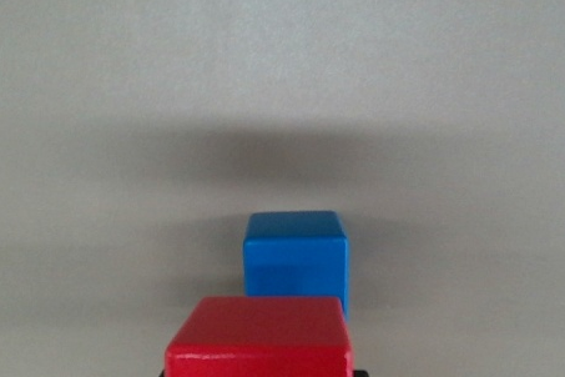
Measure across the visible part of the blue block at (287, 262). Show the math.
True span ≈ 4.9 cm
Edge pixels: (243, 262), (348, 262)
Apparent span = 348 − 243 = 105 px
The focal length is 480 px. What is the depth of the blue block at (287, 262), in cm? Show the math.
Depth = focal length × true span ÷ apparent span = 480 × 4.9 ÷ 105 = 22.4 cm
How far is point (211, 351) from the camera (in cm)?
13.3
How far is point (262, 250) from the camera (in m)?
0.23
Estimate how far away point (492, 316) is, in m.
0.29
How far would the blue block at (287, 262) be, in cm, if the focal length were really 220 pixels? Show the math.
Depth = focal length × true span ÷ apparent span = 220 × 4.9 ÷ 105 = 10.3 cm
